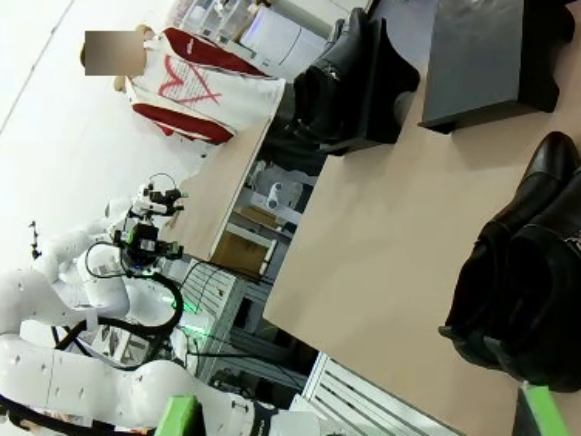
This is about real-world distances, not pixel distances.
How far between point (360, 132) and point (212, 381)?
1337mm

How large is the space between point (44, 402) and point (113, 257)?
1.341 ft

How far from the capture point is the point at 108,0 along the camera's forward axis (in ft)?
14.806

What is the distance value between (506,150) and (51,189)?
4362mm

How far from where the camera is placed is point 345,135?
1040 mm

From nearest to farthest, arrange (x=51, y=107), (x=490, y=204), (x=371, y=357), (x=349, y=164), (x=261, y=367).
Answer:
1. (x=490, y=204)
2. (x=371, y=357)
3. (x=349, y=164)
4. (x=261, y=367)
5. (x=51, y=107)

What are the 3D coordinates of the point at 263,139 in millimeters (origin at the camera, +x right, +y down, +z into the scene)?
(-101, -287, 2049)

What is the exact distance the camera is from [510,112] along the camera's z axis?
69.0 centimetres

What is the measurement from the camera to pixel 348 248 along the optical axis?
0.998 meters

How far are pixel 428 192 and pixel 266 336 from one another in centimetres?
153.9

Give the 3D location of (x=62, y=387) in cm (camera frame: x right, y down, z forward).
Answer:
(-39.8, 28.4, 88.5)

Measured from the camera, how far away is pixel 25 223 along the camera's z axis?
433.7 cm

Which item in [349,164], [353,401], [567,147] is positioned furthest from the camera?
[349,164]

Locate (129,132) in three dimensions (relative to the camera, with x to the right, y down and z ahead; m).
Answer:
(-1.383, -0.738, 4.635)

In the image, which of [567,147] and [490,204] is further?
[490,204]

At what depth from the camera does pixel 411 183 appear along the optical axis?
893 mm

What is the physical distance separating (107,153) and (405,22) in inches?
103.44

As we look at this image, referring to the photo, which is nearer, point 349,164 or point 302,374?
point 349,164

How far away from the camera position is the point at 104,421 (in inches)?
36.45

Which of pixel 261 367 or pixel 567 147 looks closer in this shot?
pixel 567 147

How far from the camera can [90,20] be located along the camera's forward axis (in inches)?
175.99

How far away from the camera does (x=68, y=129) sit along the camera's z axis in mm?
4453

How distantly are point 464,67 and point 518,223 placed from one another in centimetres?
30.7
